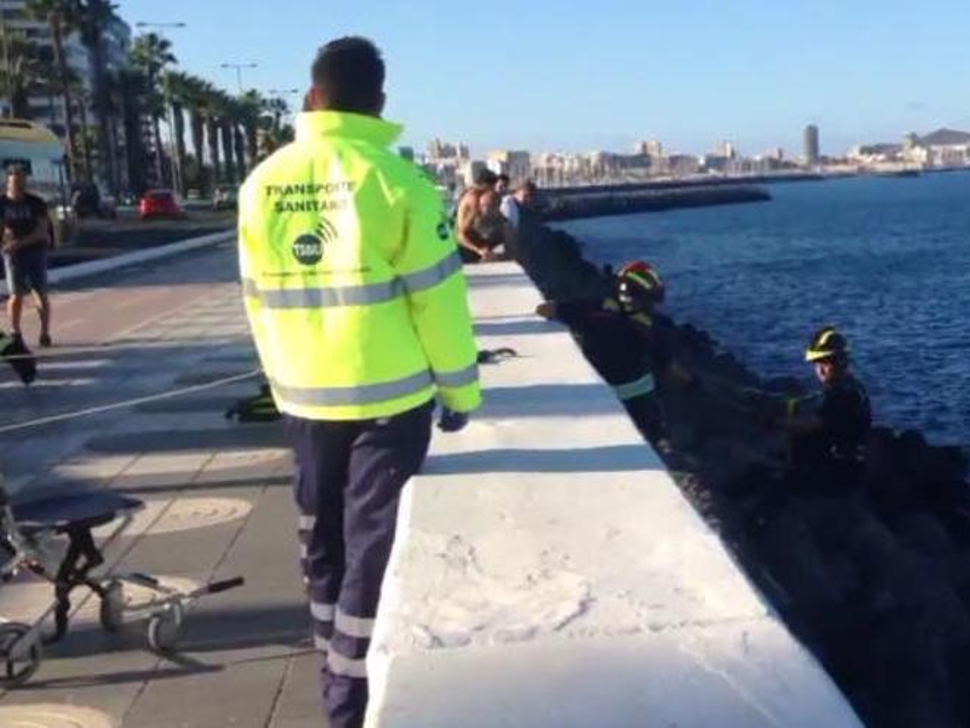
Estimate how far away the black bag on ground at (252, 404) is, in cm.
950.0
